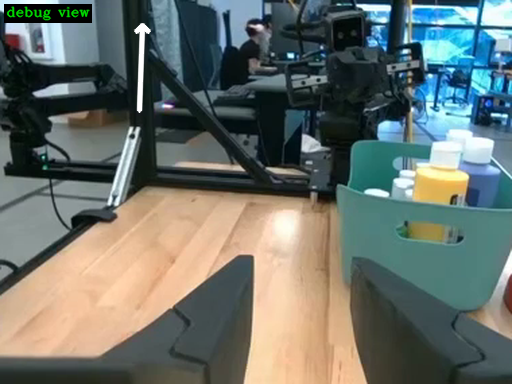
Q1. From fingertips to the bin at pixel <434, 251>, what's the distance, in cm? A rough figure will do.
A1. Roughly 33 centimetres.

